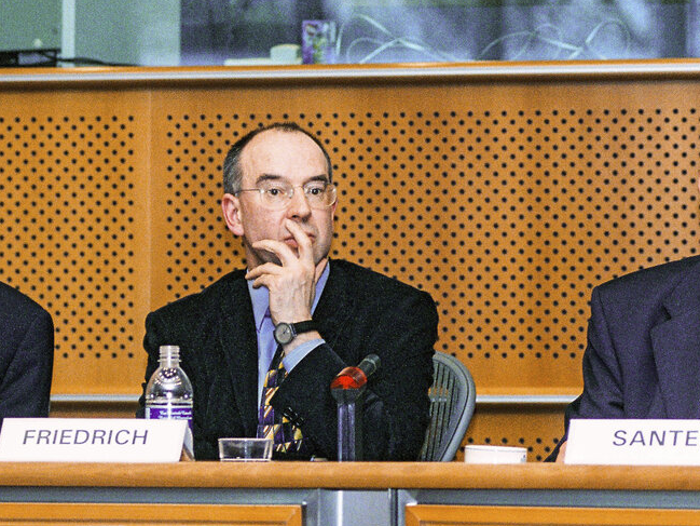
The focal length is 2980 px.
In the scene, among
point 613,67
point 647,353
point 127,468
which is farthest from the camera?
point 613,67

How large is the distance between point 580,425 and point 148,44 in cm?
466

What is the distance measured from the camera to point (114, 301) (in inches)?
298

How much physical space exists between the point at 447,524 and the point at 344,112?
12.7 feet

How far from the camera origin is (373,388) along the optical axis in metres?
5.62

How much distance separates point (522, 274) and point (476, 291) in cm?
12

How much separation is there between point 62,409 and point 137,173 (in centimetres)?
64

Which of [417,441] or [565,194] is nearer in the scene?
[417,441]

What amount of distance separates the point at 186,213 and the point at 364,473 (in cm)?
384

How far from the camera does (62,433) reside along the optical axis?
4.05 m

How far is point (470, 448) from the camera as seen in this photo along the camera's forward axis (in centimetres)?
422

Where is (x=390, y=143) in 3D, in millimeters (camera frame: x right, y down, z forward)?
(104, -304, 7560)

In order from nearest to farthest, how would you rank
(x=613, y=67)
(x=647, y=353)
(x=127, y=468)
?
(x=127, y=468) < (x=647, y=353) < (x=613, y=67)

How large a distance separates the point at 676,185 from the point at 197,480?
3.74m

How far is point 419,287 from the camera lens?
7.53 m

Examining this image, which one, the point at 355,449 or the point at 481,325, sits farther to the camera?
the point at 481,325

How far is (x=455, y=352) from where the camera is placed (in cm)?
746

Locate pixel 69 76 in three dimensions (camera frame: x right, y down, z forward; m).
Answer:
(-0.72, -0.48, 7.61)

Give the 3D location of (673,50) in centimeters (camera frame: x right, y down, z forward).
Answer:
(128, -84, 1188)

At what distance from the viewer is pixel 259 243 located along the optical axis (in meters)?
5.79

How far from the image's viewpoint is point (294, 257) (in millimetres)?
5699

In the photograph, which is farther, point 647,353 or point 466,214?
point 466,214

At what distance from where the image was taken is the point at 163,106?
7.65m
